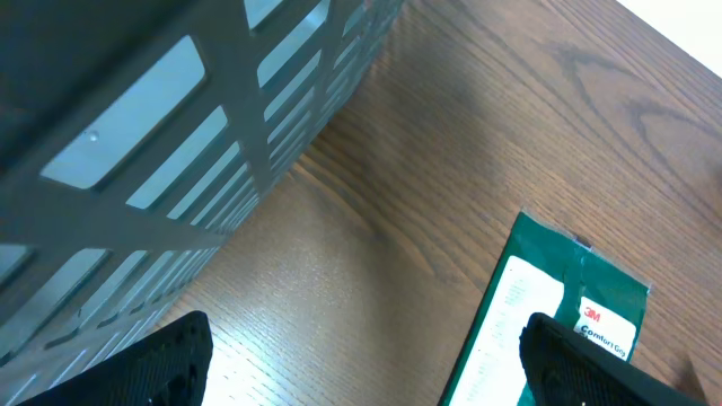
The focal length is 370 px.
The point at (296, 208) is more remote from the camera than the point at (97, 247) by 0.218 m.
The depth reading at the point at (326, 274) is 0.280 m.
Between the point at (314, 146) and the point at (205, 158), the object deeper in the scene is the point at (314, 146).
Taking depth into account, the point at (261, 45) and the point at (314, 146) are 0.231 m apart.
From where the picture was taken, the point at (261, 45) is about 0.068 m away.
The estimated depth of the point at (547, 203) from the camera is 0.322 m.
